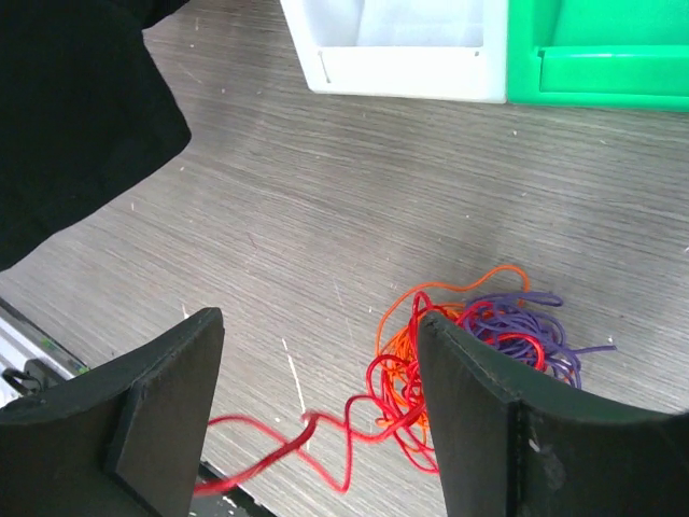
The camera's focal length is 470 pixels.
Question: How far must I push the gripper forward so the fingertips line up with the white bin located at (403, 67) (m)?
Answer: 0.162 m

Question: Estimate the distance from the camera to the green bin located at (650, 65). Measure in m.
Answer: 0.193 m

Question: For alignment with the green bin located at (650, 65), what lateral step should the arm take (m)?
Answer: right by 0.140 m

